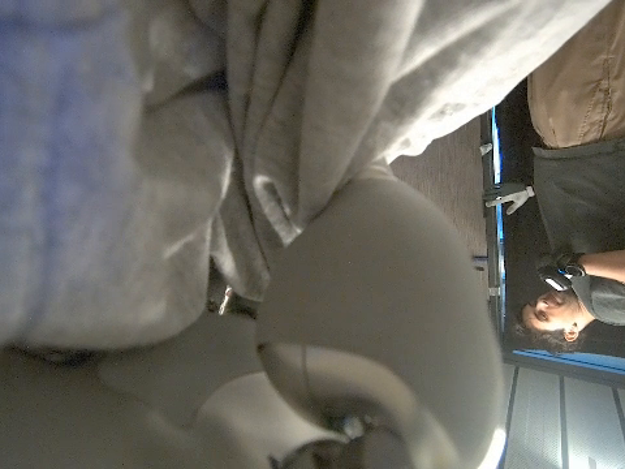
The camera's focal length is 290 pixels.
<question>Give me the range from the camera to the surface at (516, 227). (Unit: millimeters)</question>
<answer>The surface at (516, 227) sits about 1911 mm away.</answer>
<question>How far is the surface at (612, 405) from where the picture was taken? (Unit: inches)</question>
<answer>Around 63.8 in.</answer>
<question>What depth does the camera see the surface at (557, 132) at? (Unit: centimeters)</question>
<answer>119.2 cm from the camera.</answer>
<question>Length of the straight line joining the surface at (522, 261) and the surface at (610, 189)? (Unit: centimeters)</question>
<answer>roughly 79.4 cm</answer>
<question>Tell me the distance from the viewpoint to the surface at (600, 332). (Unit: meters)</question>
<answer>Roughly 1.729 m from the viewpoint.</answer>
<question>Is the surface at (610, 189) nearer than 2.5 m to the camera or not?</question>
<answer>yes</answer>
